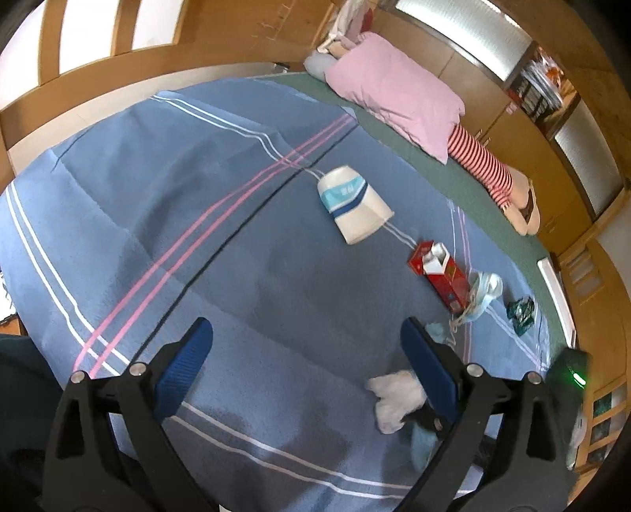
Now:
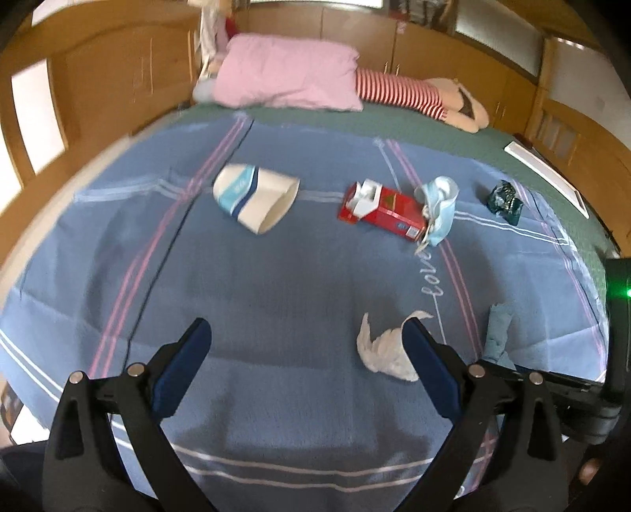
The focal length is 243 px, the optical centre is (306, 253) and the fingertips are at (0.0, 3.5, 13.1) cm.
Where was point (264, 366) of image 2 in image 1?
[318, 368]
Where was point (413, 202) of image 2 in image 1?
[464, 281]
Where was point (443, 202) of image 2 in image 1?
[486, 295]
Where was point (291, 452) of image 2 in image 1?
[309, 447]
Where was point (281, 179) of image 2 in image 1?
[383, 205]
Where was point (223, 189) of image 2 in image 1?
[333, 185]
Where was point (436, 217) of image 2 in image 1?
[477, 304]
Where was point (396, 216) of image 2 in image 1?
[452, 288]
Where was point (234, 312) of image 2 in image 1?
[306, 308]
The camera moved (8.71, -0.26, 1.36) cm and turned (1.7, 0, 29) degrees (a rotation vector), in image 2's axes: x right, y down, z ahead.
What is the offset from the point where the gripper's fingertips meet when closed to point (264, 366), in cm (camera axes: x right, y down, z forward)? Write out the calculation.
Match in image 1: (318, 368)
Lens distortion: too large to triangulate
Estimated depth ≈ 16.7 cm
Right of the camera ≈ -3.2 cm
Down from the camera ≈ 8.5 cm
From the fingertips = (right, down, depth) − fingertips = (-3.2, 8.5, 16.7) − (0.0, 3.5, 13.1) = (-3.2, 5.0, 3.6) cm
Would the fingertips close on that exact spot? no
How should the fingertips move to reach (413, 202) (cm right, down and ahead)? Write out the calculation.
Match in image 1: (464, 281)
Lens distortion: too large to triangulate
Estimated depth ≈ 27.1 cm
Right of the camera ≈ 13.1 cm
Down from the camera ≈ -6.2 cm
From the fingertips = (right, down, depth) − fingertips = (13.1, -6.2, 27.1) − (0.0, 3.5, 13.1) = (13.1, -9.7, 14.0) cm
Would the fingertips close on that exact spot? no
